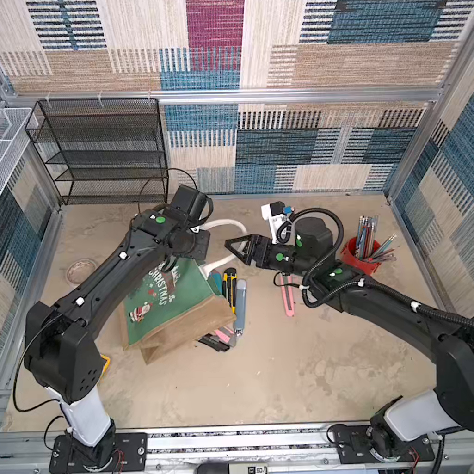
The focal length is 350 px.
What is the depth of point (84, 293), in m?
0.49
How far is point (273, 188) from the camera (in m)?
1.26
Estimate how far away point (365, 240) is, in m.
0.96
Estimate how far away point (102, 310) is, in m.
0.48
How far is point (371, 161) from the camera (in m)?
1.18
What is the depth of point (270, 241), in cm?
72.8
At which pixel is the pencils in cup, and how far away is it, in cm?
(366, 226), 94.8 cm
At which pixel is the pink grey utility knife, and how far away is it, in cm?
(230, 338), 89.9 cm
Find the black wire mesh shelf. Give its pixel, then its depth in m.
(88, 150), 1.125 m
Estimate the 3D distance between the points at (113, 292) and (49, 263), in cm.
68.5
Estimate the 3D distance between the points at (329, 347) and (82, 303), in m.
0.67
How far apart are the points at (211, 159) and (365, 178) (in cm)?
54.7
